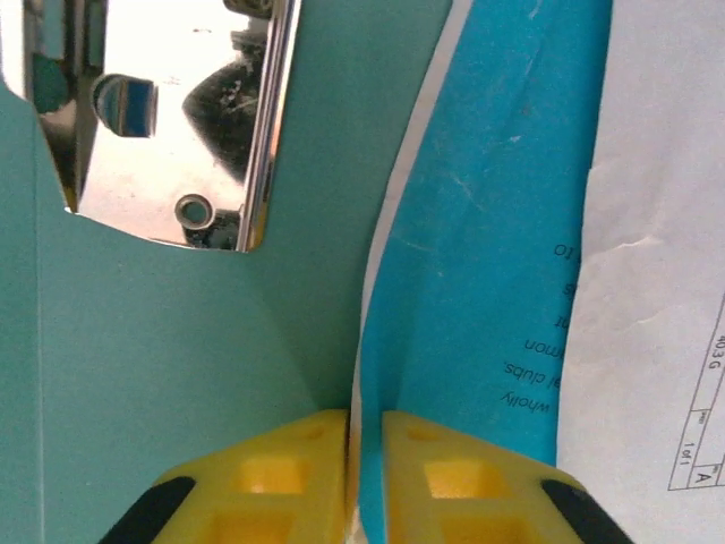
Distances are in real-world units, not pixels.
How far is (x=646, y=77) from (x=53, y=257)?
0.332 feet

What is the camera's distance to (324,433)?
0.260ft

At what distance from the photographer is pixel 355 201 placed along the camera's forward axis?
75 mm

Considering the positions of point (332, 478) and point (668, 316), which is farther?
point (668, 316)

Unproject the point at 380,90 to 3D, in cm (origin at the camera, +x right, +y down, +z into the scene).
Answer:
(0.3, -2.8, 6.9)

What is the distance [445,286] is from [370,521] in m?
0.056

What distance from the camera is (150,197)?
7.0 cm

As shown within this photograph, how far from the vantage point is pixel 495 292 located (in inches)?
3.38

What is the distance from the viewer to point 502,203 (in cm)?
7.9

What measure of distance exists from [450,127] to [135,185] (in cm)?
5.1

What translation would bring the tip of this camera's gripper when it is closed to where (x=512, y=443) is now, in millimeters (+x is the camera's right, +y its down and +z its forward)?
(33, 5, 6)

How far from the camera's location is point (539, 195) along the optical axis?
0.080 m

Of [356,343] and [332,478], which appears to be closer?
[332,478]

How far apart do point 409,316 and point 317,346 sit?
0.060 feet

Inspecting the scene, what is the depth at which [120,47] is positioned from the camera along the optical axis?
0.203ft

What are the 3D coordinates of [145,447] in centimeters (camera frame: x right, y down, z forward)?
(-4.2, 3.5, 8.7)

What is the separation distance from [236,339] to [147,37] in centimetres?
4.9

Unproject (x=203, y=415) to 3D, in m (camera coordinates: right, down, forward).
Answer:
(-0.030, 0.028, 0.086)

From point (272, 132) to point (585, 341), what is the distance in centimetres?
7.3

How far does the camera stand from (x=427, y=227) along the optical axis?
0.079 m

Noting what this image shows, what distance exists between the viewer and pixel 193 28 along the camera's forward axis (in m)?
0.062

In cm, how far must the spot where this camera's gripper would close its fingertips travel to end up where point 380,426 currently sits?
0.5

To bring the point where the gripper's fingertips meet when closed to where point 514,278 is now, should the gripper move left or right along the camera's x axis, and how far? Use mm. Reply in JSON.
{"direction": "right", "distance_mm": 28}
